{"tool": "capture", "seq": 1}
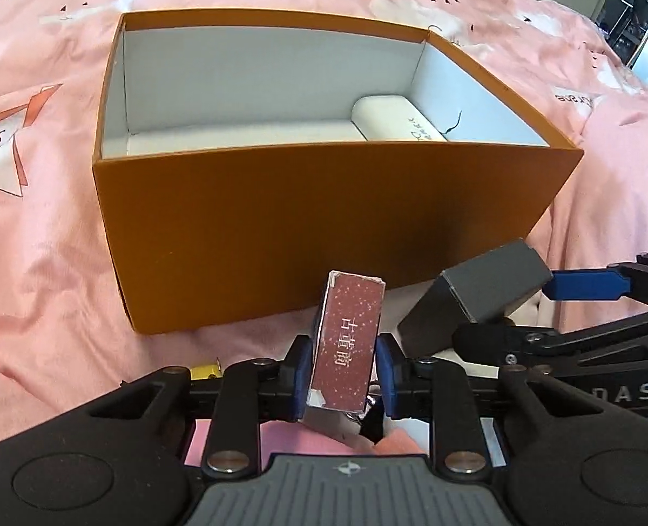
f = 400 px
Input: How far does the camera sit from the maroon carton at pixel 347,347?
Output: 145mm
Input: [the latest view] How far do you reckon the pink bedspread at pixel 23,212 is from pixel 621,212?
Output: 468mm
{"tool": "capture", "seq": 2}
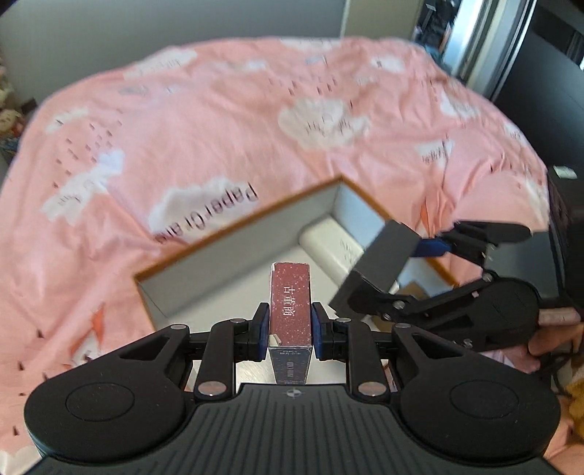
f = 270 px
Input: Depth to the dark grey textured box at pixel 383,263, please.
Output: 184mm
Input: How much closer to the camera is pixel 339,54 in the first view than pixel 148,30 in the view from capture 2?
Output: 762mm
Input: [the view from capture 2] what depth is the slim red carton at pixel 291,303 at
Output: 132mm
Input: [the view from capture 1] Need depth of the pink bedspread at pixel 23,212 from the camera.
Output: 234mm
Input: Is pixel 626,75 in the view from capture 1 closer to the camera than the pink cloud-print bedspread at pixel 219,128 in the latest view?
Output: no
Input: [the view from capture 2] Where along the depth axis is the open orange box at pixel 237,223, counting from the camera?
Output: 303mm
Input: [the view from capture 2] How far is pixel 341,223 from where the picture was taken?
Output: 419mm
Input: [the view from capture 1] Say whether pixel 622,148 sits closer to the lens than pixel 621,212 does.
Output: no
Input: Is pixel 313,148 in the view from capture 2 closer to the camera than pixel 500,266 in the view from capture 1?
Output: no
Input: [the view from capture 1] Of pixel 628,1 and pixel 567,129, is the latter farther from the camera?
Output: no
